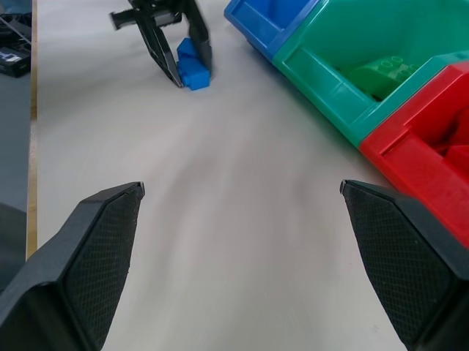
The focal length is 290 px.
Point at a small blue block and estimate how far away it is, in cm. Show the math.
Pixel: (194, 74)
Edge pixels: (181, 76), (204, 67)
Span in pixels = √((204 - 181)² + (76 - 67)²) = 25 px
Physical span ≈ 2.3 cm
Distance from the camera = focal length · physical span / span in pixels = 290 · 2.3 / 25 = 26.7 cm
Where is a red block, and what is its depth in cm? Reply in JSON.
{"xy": [404, 146], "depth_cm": 17.0}
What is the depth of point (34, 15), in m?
0.358
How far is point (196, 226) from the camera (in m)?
0.171
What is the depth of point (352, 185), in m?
0.096
